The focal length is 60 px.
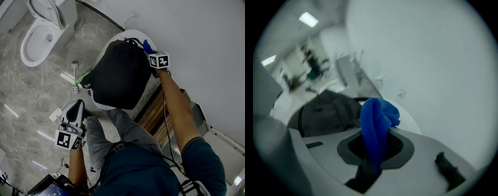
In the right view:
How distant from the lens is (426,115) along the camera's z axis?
29.2 cm

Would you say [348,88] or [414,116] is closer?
[414,116]

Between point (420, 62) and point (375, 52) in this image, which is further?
point (375, 52)

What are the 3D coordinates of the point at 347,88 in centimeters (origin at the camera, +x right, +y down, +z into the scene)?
(-32.8, -12.2, 63.0)

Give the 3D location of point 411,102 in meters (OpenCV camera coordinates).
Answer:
(0.266, 0.025, 0.388)

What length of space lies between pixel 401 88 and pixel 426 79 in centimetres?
22.2

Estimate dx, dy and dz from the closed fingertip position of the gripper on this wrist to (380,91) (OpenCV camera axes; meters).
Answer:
(0.081, -0.180, 0.832)

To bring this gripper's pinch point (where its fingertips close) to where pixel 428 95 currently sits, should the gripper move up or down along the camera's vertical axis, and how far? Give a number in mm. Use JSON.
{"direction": "up", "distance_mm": 70}

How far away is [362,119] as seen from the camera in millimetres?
81

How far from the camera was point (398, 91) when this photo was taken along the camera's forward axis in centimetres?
51.0

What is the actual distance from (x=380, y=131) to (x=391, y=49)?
1.624 feet

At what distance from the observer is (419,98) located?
0.31 meters

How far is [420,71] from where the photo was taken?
236 millimetres

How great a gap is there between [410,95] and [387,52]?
0.38 metres

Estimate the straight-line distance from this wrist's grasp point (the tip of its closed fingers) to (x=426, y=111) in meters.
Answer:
0.37

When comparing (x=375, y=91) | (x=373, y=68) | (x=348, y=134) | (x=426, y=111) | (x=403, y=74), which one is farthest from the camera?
(x=375, y=91)

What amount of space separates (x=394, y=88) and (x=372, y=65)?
48.8cm

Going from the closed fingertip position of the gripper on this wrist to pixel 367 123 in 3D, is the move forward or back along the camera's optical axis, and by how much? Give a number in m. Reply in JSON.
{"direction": "back", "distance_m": 0.028}

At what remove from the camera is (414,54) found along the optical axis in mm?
214

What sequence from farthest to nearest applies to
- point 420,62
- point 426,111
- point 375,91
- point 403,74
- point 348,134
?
point 375,91, point 403,74, point 426,111, point 420,62, point 348,134

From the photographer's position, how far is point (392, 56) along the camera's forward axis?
1.213ft

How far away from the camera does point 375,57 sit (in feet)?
1.98

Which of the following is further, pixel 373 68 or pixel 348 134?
pixel 373 68

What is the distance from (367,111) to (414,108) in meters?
0.43

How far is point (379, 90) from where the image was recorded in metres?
0.99

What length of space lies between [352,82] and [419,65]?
2.018 ft

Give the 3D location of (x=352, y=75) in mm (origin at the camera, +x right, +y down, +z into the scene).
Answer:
(-241, -241, 555)
